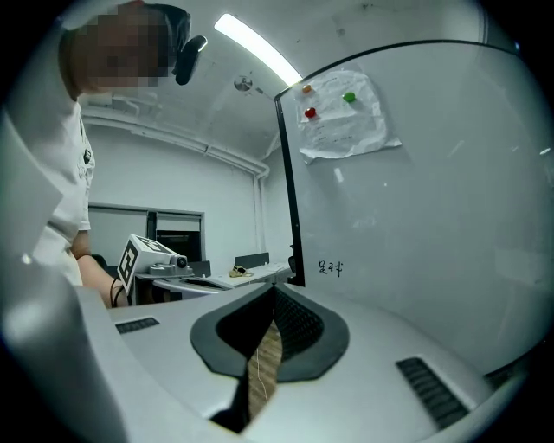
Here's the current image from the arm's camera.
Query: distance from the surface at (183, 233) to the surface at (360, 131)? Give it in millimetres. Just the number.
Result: 2415
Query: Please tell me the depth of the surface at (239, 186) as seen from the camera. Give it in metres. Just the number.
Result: 2.704
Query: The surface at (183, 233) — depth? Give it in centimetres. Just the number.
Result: 188.4
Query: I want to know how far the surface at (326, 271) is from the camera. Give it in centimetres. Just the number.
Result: 24.5
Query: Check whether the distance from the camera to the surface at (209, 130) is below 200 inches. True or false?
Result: True
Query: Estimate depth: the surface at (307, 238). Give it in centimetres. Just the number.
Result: 27.6
